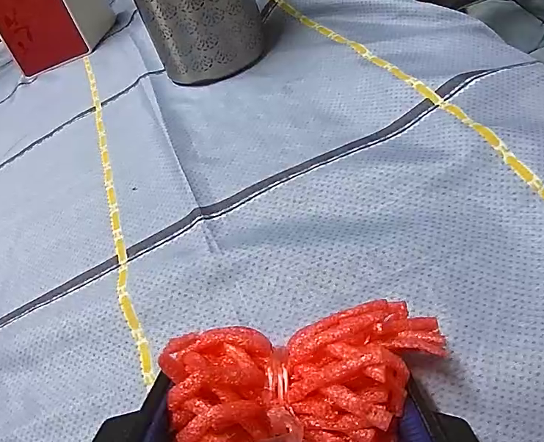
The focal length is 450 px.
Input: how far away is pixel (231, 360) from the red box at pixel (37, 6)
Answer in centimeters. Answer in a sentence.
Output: The distance from the red box at pixel (37, 6) to pixel (231, 360) is 41.8 cm.
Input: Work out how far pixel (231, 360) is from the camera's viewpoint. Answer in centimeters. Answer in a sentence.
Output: The picture puts pixel (231, 360) at a depth of 10.4 cm.
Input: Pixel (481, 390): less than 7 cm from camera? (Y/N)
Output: N
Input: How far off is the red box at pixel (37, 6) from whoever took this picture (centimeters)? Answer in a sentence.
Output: Seen from the camera, the red box at pixel (37, 6) lies at a depth of 36.2 cm.
